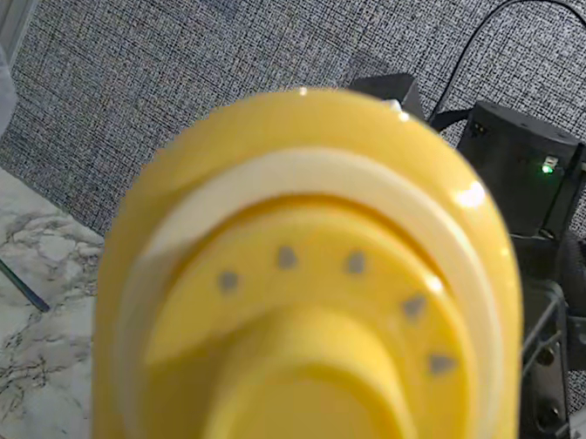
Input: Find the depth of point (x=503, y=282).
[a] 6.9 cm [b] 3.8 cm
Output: [a] 6.9 cm
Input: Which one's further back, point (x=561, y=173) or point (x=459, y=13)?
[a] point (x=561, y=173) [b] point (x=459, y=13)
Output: [b] point (x=459, y=13)
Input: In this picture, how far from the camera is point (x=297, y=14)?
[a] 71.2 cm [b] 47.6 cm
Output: [a] 71.2 cm
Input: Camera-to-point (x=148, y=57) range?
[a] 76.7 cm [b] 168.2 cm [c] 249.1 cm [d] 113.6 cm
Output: [a] 76.7 cm
